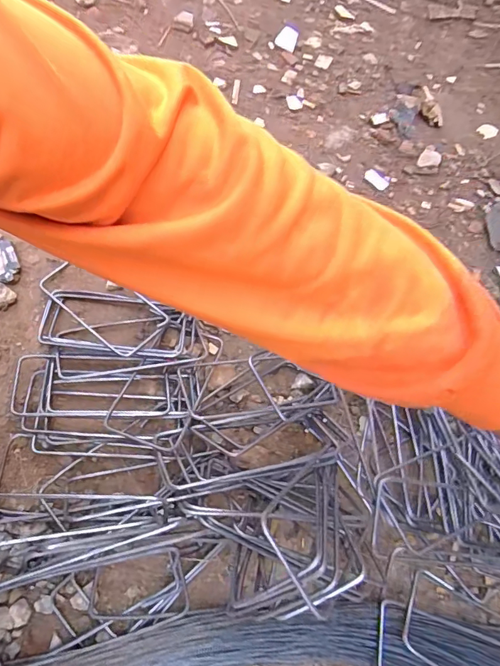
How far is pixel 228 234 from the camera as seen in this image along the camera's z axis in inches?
7.58

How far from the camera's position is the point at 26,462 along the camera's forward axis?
48.5cm

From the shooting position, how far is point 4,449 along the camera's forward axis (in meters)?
0.487

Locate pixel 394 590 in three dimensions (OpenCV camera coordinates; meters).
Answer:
(0.165, 0.308, 0.532)

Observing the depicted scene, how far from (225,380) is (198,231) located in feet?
1.312

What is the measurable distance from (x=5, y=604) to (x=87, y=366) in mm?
283

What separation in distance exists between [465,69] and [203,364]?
859mm

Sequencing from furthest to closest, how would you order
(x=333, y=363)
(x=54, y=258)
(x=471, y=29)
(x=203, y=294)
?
(x=471, y=29) → (x=54, y=258) → (x=333, y=363) → (x=203, y=294)

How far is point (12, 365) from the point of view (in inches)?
20.91

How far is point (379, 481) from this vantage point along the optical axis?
1.662 feet

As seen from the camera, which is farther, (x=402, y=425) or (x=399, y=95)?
(x=399, y=95)

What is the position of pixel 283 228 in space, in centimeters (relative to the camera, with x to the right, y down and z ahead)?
(1.2, -4.5, 19.8)

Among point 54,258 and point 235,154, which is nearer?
point 235,154

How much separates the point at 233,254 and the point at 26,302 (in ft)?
1.619

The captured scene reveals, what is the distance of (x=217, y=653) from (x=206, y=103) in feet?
1.635

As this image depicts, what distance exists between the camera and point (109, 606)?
439 millimetres

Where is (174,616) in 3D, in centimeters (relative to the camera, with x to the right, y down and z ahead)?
(-8.4, 30.5, 43.8)

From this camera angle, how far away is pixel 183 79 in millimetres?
189

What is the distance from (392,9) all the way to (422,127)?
400mm

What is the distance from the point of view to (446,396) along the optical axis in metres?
0.239

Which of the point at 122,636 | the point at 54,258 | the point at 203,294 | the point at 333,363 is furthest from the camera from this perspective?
the point at 54,258

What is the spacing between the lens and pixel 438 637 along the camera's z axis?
0.495 m

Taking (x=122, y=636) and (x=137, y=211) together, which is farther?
(x=122, y=636)
